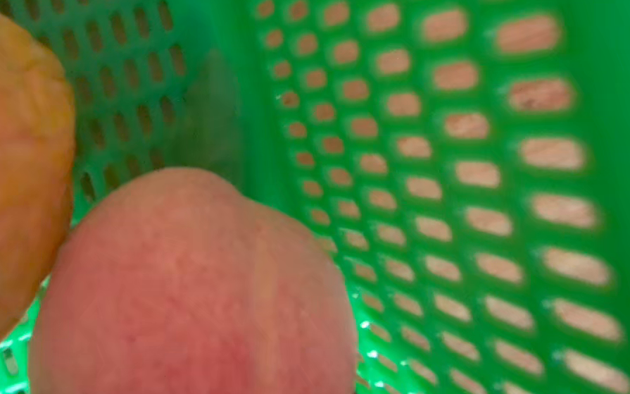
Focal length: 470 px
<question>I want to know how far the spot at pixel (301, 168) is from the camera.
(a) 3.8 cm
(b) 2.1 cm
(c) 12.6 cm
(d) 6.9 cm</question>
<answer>(c)</answer>
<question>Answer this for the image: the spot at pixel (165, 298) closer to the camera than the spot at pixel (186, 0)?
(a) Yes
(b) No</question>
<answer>(a)</answer>
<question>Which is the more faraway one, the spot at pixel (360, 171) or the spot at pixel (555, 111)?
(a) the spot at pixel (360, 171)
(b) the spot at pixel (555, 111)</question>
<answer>(a)</answer>
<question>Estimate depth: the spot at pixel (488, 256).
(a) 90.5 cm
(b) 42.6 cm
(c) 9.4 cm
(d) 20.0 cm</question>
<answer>(c)</answer>
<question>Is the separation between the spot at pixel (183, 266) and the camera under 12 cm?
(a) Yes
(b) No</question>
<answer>(a)</answer>
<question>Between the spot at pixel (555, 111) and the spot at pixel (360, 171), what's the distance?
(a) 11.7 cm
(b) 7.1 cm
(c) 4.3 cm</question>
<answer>(c)</answer>
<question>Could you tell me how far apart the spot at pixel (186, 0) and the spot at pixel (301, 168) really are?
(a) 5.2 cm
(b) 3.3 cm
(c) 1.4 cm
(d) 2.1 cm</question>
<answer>(a)</answer>
